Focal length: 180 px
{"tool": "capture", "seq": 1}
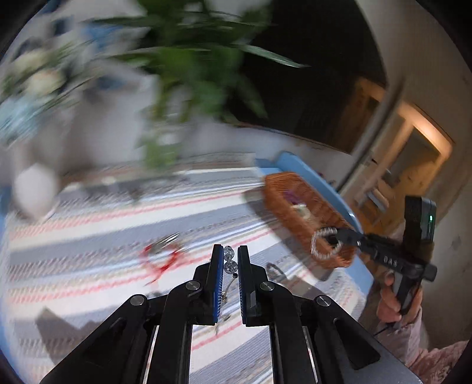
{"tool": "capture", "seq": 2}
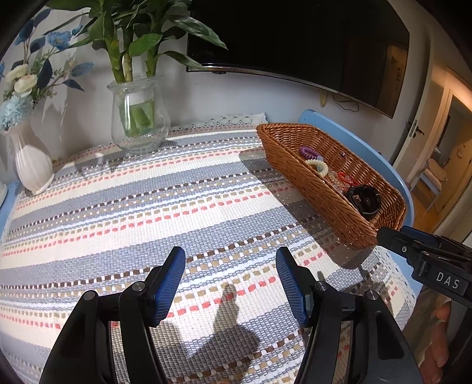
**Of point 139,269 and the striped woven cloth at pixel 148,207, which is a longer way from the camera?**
the striped woven cloth at pixel 148,207

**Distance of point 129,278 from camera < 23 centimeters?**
yes

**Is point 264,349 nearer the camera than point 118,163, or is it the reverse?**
point 264,349

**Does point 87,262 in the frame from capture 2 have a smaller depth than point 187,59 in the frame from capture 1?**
no

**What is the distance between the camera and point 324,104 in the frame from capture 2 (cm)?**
52.3 centimeters

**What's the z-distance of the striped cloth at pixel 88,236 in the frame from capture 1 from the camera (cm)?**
22.9 centimeters

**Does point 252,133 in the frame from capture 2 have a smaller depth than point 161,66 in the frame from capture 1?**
no

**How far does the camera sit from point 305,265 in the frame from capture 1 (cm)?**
36.3 centimeters

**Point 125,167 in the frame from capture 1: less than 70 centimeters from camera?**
yes

